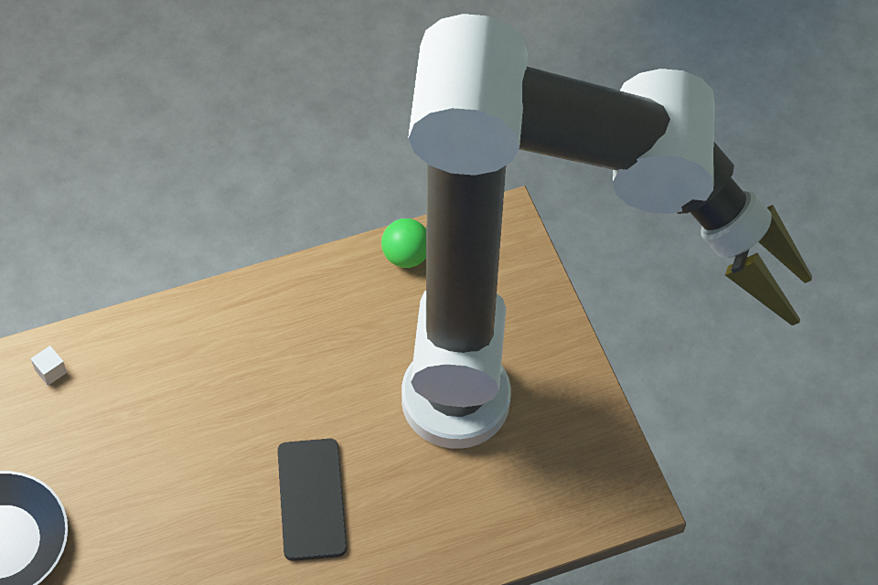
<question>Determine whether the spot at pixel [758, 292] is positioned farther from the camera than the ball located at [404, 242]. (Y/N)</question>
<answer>N</answer>
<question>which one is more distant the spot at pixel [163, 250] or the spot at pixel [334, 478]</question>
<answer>the spot at pixel [163, 250]</answer>
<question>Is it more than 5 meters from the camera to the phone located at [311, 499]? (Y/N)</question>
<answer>N</answer>
